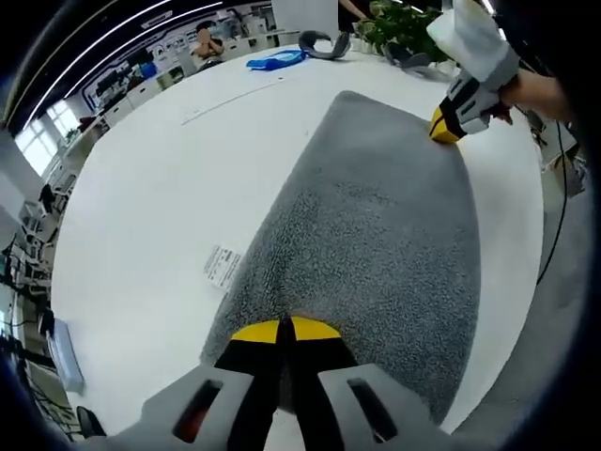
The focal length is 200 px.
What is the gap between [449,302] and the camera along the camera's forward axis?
3.88 inches

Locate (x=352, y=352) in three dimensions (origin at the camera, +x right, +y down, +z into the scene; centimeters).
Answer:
(3.4, 7.2, 9.5)

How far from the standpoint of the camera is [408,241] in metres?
0.126

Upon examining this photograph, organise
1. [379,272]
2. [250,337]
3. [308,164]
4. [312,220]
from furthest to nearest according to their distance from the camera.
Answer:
[308,164] → [312,220] → [379,272] → [250,337]

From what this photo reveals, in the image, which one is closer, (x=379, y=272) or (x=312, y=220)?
(x=379, y=272)

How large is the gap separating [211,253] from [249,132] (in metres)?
0.178

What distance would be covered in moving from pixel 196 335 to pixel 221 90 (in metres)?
0.496

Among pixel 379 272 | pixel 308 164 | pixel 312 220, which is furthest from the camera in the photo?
pixel 308 164

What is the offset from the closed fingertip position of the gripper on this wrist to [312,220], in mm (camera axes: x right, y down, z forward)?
(16, -56, 19)

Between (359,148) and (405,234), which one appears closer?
(405,234)

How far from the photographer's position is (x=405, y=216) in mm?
136

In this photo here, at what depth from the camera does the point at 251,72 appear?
43.1cm

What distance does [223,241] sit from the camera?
0.533 ft

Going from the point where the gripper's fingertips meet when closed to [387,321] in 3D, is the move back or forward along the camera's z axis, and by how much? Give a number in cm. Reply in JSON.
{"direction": "back", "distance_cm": 2.3}

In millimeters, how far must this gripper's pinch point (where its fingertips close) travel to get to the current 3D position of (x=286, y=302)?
10

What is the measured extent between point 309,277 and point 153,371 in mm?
163

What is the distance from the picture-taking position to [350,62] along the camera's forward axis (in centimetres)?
42.6

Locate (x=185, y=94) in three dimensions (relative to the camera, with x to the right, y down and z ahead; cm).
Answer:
(-32.6, -40.6, 43.7)

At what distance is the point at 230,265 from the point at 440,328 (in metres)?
0.155

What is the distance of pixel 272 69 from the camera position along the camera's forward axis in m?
0.419

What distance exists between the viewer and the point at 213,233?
16.8 cm

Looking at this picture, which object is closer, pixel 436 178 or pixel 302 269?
pixel 302 269

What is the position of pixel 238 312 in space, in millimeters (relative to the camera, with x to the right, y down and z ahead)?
(-34, 52, 114)

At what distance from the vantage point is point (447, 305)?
0.320 ft

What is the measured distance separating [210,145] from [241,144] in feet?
0.167

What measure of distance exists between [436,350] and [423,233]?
0.086 m

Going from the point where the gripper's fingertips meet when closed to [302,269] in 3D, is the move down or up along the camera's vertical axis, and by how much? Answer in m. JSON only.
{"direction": "up", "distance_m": 0.024}
